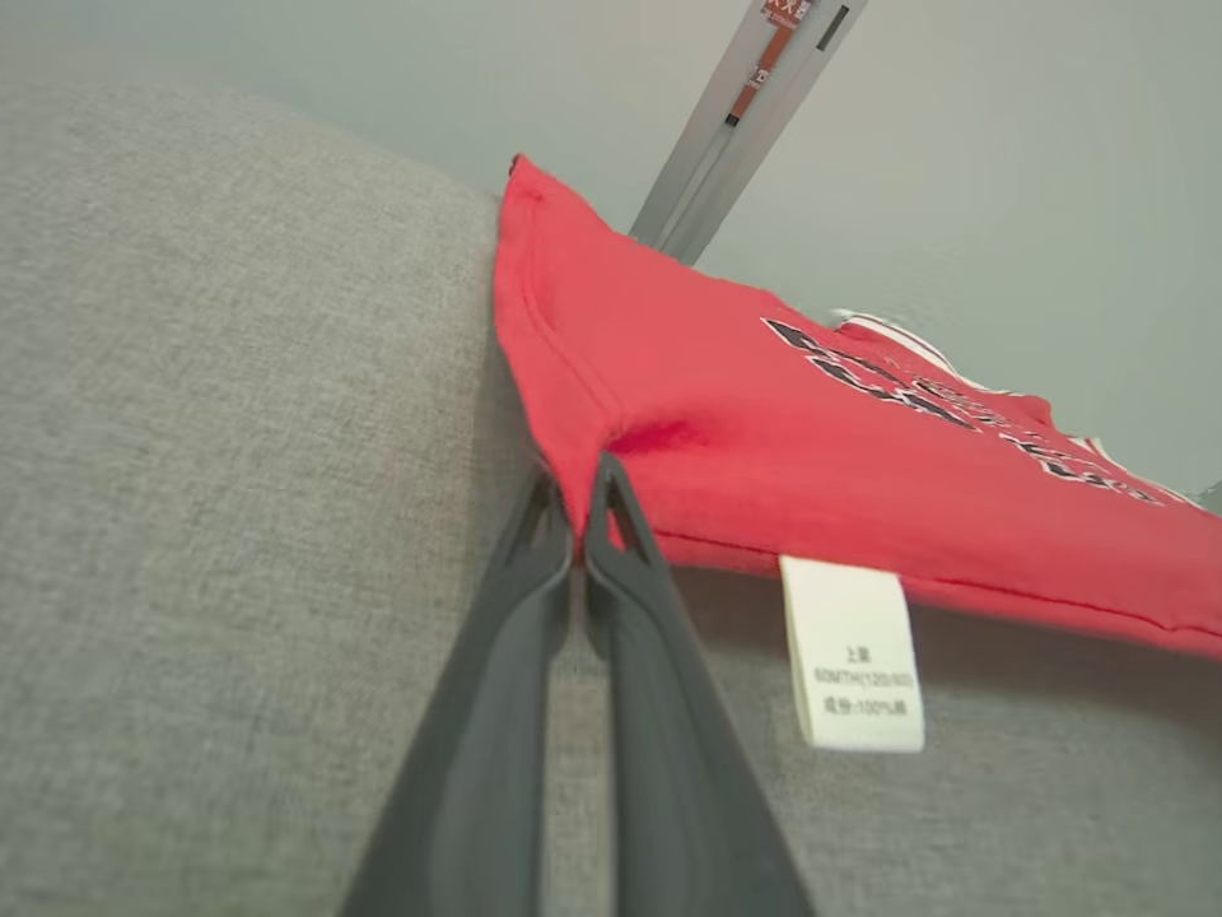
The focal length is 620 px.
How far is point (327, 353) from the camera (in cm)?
17.0
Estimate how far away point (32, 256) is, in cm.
15.3
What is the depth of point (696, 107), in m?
0.56
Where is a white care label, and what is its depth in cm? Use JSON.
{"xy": [858, 698], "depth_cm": 10.2}
